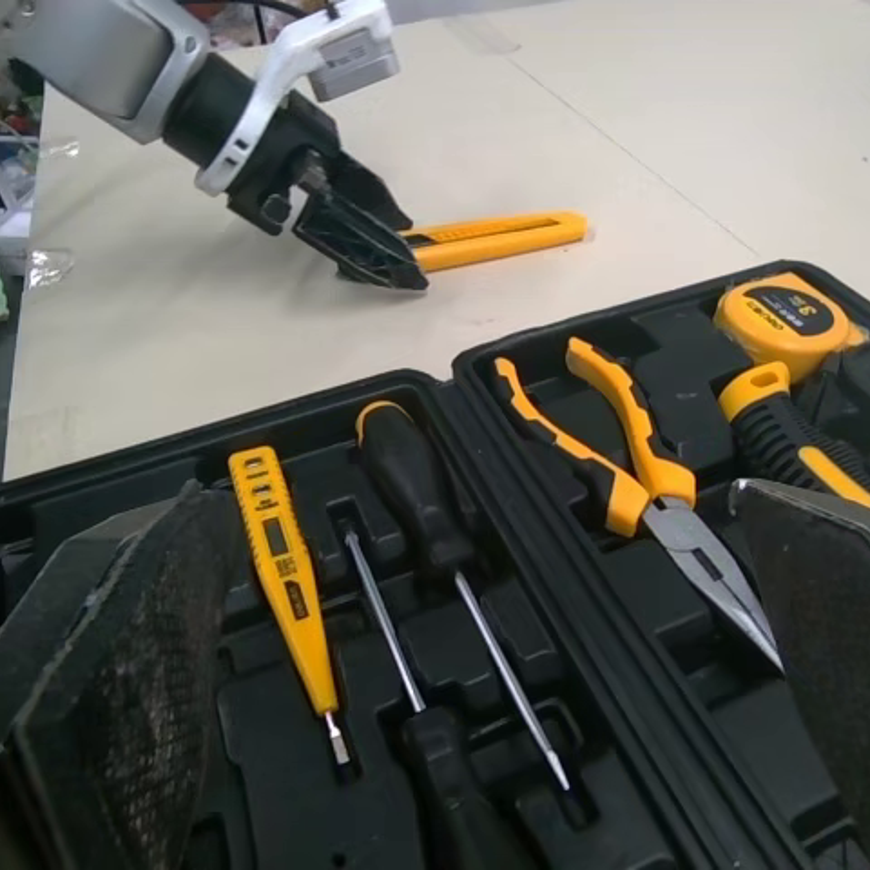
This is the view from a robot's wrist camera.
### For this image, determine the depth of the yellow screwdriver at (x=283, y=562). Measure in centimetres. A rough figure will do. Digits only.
24

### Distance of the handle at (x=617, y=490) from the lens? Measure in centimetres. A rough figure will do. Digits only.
24

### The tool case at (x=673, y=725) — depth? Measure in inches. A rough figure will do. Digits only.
7

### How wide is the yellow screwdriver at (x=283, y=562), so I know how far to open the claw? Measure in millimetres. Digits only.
14

